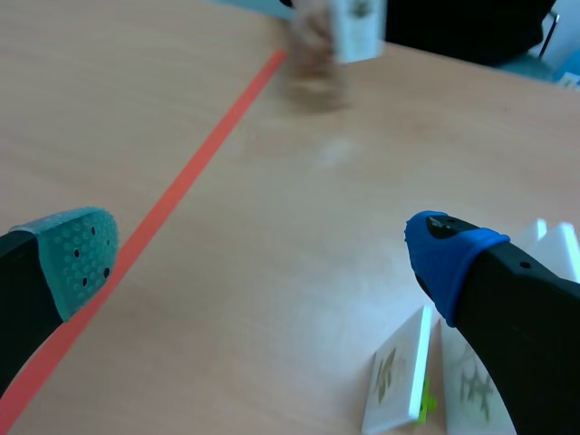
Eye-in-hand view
[request] Is pixel (539, 130) nearer the camera than pixel (75, 156), or is it the reverse?
[reply] pixel (75, 156)
[request] how far between pixel (252, 71) and pixel (112, 91)
Use inches.
[reply] about 7.4 in
[request] does pixel (488, 345) sit further than 2 in away from the lens
[reply] yes
[request] How far would I have to move to get from pixel (17, 393) to pixel (107, 206) in a straight line? Use inches.
[reply] about 6.8 in
[request] Quick one: depth of pixel (112, 91)? Use inches.
[reply] about 17.9 in
[request] Which has the larger distance to the camera, pixel (107, 206) or pixel (17, 393)?
[reply] pixel (107, 206)
[request] Tell me the distance from the viewpoint to pixel (252, 71). Use inches.
[reply] about 19.7 in
